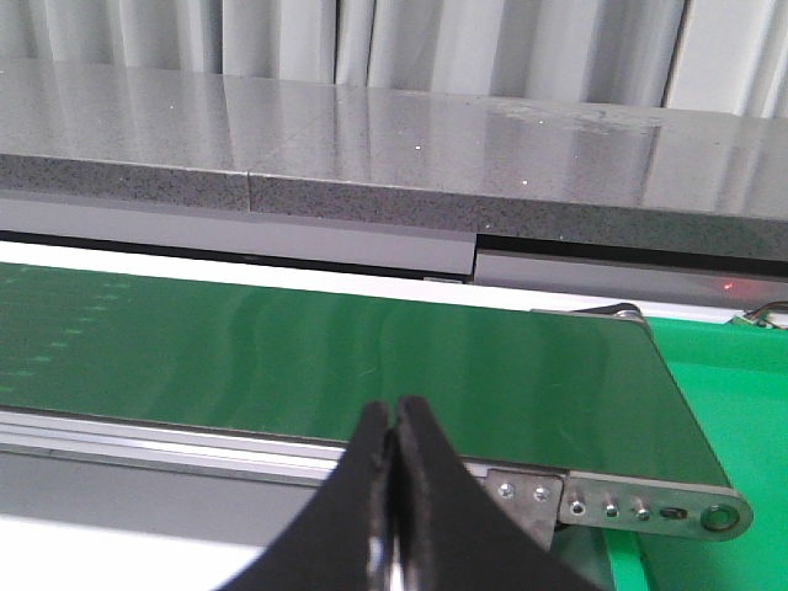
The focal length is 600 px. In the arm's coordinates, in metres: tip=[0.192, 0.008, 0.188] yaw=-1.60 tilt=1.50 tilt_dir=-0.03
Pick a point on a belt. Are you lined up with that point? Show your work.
Belt: at (308, 357)
Going straight down, the gripper lands: below the image
Gap right in the image: about -0.050 m
Gap up in the image: about 0.203 m
Image right, in the arm's axes = (cos(yaw), sin(yaw)) = (cos(-1.60), sin(-1.60)) = (-0.029, -1.000)
Image up, in the arm's axes = (-sin(yaw), cos(yaw)) = (1.000, -0.029)
Move = gap right * image right + gap up * image up = -0.050 * (-0.029, -1.000) + 0.203 * (1.000, -0.029) = (0.204, 0.044) m
Target = tip + move = (0.192, 0.008) + (0.204, 0.044) = (0.396, 0.052) m
Distance to move = sqrt(0.204^2 + 0.044^2) = 0.209 m
Lined up (within 0.02 m)? 0.209 >= 0.02, so no
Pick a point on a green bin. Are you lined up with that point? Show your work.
Green bin: at (727, 381)
Going straight down, the gripper lands: below the image
Gap right in the image: about 0.255 m
Gap up in the image: about 0.304 m
Image right, in the arm's axes = (cos(yaw), sin(yaw)) = (cos(-1.60), sin(-1.60)) = (-0.029, -1.000)
Image up, in the arm's axes = (-sin(yaw), cos(yaw)) = (1.000, -0.029)
Move = gap right * image right + gap up * image up = 0.255 * (-0.029, -1.000) + 0.304 * (1.000, -0.029) = (0.297, -0.264) m
Target = tip + move = (0.192, 0.008) + (0.297, -0.264) = (0.489, -0.256) m
Distance to move = sqrt(0.297^2 + (-0.264)^2) = 0.397 m
Lined up (within 0.02 m)? 0.397 >= 0.02, so no
